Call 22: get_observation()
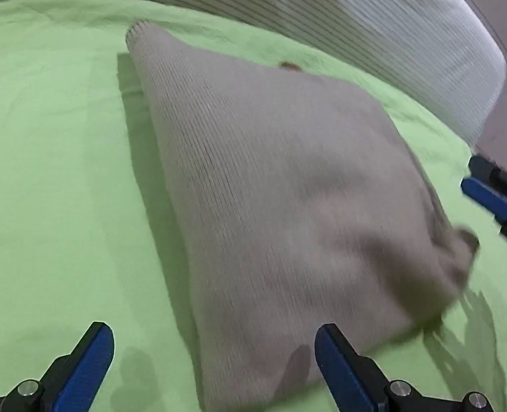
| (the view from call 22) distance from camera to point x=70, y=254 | 13.5cm |
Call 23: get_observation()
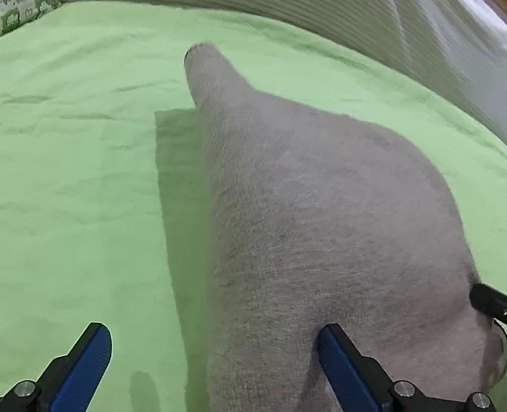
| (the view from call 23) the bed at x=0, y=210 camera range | 15.3cm |
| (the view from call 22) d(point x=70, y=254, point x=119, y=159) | 7.3cm |
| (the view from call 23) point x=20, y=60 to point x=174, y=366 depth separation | 14.1cm |
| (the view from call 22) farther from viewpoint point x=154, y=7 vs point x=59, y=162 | point x=154, y=7 |
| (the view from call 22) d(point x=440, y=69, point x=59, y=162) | 70.1cm |
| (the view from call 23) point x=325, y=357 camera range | 10.5cm |
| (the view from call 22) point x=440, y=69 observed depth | 52.0cm |
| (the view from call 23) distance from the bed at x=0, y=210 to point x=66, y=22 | 38.7cm |
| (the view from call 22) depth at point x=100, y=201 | 16.1cm |
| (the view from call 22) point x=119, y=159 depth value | 18.2cm |
